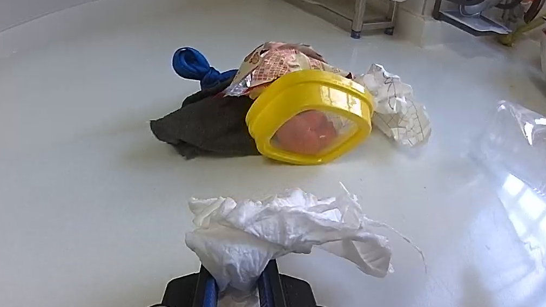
<question>If you push the white tissue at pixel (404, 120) toward the centre of the photo, on which side of it are you, left or right?</question>
<answer>right</answer>
<question>After mirroring the image top-to-bottom, is the white tissue on the left or right side?</question>
<answer>right</answer>
